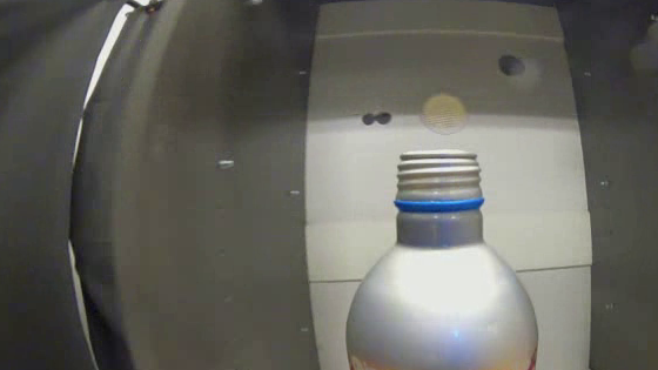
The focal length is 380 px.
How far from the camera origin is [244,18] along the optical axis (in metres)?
0.258

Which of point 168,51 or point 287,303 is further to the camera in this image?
point 287,303

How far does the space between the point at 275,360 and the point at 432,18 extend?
49.6 cm

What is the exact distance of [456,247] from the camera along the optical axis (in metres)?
0.096

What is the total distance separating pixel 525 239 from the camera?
380 mm

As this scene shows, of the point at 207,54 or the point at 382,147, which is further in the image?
the point at 382,147

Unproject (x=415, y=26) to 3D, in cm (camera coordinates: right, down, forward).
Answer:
(9.8, -24.8, 46.5)

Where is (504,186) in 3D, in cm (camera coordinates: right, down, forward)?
(20.1, -0.2, 40.0)

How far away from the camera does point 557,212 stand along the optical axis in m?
0.378

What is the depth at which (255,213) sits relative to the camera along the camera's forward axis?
29.9 centimetres

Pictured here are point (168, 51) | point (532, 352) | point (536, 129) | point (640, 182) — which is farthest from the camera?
point (536, 129)

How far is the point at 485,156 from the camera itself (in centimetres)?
41.1

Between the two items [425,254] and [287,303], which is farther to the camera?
[287,303]

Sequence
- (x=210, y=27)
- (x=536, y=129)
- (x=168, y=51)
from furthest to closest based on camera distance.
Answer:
(x=536, y=129), (x=210, y=27), (x=168, y=51)

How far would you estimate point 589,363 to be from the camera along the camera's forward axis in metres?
0.331

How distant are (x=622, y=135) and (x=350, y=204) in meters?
0.309

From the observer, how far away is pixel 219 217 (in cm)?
23.6

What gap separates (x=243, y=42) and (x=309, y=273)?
0.948ft

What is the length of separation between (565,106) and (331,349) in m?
0.455

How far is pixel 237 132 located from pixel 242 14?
101 millimetres

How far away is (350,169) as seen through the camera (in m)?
0.440

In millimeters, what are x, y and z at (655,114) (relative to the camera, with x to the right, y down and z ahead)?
(269, -86, 231)

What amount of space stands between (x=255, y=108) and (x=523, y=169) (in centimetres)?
30.7
